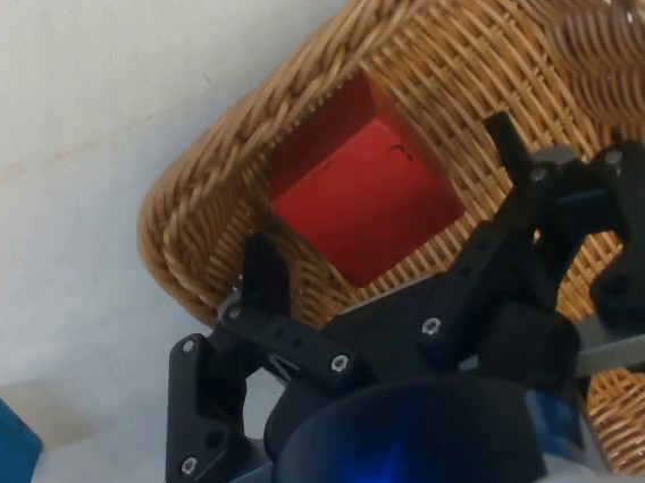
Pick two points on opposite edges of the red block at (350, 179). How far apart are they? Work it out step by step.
Actual size: about 6.5 cm
Edge pixels: (305, 121), (409, 255)
Size in pixels = sqrt((409 - 305)^2 + (255 - 121)^2) = 170 px
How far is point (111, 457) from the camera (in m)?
0.410
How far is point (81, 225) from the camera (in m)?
0.314
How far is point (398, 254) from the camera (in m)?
0.247
